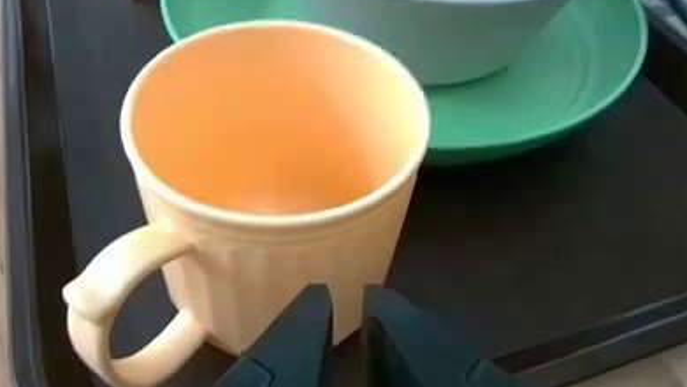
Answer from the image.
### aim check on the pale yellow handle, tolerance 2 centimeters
no

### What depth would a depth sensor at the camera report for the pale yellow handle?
roughly 15 centimeters

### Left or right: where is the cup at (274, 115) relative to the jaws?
left

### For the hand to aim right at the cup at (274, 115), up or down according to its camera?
up

